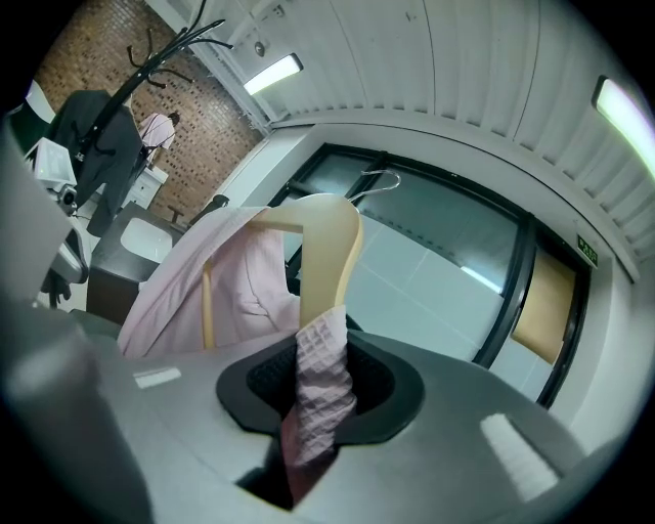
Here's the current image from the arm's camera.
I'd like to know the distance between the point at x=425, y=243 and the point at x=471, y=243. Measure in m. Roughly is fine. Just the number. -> 0.40
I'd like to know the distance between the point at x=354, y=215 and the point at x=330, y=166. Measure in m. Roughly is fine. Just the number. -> 2.14
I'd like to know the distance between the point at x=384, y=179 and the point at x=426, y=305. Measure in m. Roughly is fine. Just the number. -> 1.32
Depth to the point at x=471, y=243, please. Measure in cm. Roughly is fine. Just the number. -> 97
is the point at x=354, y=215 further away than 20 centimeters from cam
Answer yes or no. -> No
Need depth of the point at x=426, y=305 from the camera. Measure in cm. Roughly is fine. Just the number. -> 96
